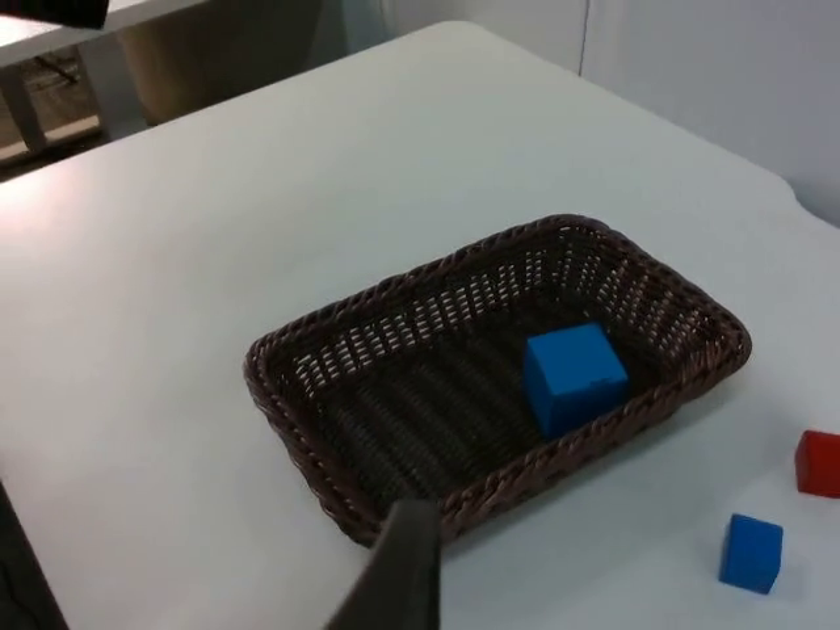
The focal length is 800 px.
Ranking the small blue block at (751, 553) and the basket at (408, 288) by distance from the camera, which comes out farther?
The more distant is the basket.
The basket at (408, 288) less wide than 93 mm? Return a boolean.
False
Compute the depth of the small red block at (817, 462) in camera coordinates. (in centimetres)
I'd say 49.6 cm.
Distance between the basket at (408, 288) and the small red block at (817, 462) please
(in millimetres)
I get 284 mm.
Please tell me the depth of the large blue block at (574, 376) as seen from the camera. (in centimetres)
Looks like 49.8 cm.
